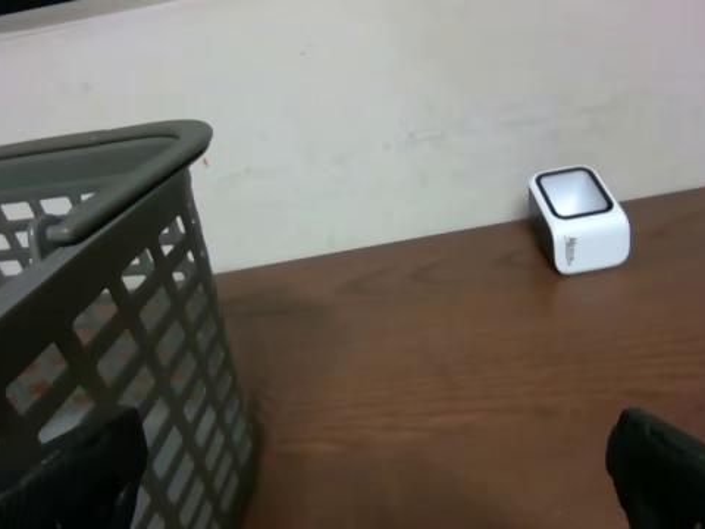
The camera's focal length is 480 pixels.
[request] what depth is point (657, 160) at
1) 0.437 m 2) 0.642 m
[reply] 2) 0.642 m
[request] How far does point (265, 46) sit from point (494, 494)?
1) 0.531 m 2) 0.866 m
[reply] 1) 0.531 m
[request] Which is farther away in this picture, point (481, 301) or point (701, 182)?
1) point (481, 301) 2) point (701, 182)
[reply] 2) point (701, 182)
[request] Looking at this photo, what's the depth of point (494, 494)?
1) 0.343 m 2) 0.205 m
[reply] 1) 0.343 m
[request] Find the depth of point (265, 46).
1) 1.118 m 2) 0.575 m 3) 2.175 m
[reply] 2) 0.575 m
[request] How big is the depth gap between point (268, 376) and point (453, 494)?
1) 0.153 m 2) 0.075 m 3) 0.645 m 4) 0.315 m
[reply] 1) 0.153 m
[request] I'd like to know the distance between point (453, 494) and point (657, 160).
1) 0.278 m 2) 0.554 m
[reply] 2) 0.554 m
